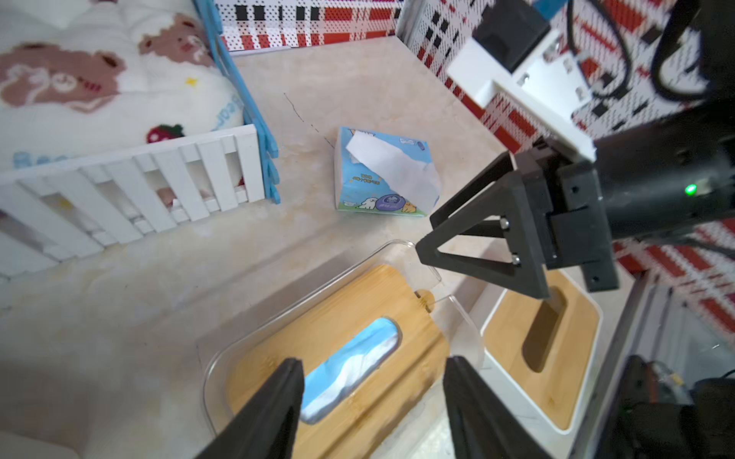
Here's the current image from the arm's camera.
Along the direction of approach, how far does the light-blue tissue pack @ <363, 193> lie ahead of the tips?

238 mm

In the left-right direction, how far is the light-blue tissue pack @ <363, 193> from the fingers?

9 mm to the left

